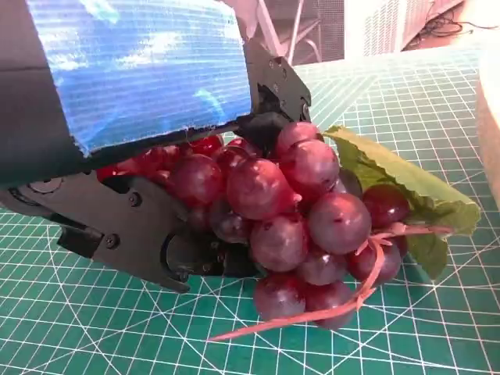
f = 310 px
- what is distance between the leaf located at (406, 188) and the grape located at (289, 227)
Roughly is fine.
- ~4 centimeters
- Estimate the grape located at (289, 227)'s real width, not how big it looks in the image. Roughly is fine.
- ~2 centimeters
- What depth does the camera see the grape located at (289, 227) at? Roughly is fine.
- ~9 centimeters
